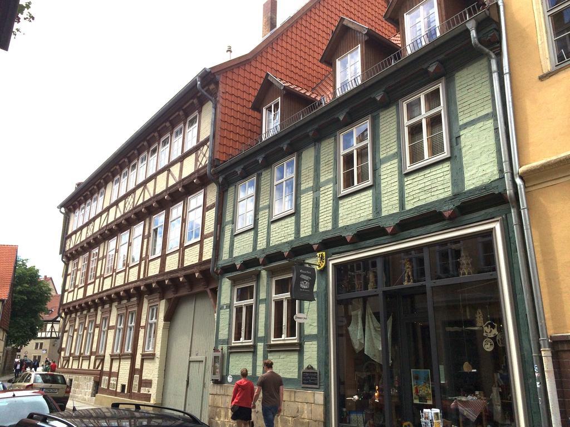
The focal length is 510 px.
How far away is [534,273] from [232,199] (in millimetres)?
9524

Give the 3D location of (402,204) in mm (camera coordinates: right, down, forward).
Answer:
(2267, -178, 9906)

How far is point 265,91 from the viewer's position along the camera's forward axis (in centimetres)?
1579

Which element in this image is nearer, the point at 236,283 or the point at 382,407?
the point at 382,407

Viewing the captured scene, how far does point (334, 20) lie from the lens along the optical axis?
2102 cm

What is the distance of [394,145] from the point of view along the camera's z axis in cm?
1047

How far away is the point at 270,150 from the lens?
1383 centimetres

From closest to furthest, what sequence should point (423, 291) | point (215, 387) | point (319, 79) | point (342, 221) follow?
point (423, 291), point (342, 221), point (215, 387), point (319, 79)

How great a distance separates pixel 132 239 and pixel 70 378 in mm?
8757

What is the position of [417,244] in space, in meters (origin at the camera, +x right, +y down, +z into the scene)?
(2.46, 0.57, 9.50)

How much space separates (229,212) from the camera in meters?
15.3

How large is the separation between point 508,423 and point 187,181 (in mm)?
12542

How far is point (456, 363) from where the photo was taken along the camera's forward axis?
8539 mm

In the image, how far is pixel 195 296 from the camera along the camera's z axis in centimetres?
1672

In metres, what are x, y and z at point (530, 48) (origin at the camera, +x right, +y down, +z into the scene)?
(4.06, -2.74, 8.47)

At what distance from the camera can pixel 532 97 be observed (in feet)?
27.1

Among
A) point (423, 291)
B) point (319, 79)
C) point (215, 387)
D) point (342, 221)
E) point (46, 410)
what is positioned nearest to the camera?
point (46, 410)

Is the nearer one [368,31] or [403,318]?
[403,318]

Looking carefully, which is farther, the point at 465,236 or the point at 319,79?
the point at 319,79

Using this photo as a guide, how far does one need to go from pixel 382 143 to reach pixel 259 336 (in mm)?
5673

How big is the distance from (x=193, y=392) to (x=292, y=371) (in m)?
5.41

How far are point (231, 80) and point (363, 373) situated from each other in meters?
11.1

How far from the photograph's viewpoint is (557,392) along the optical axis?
697 centimetres
